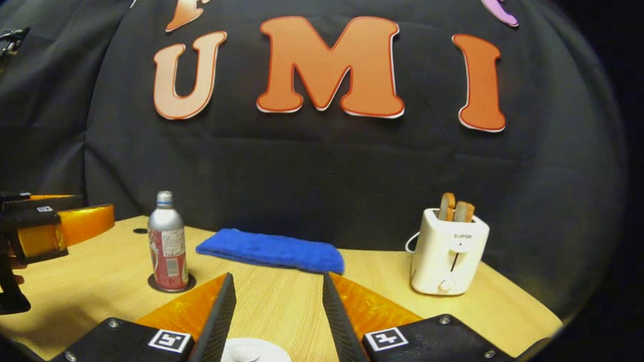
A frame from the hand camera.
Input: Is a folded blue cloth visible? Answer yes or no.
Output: Yes
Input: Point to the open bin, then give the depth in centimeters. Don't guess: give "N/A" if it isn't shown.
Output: N/A
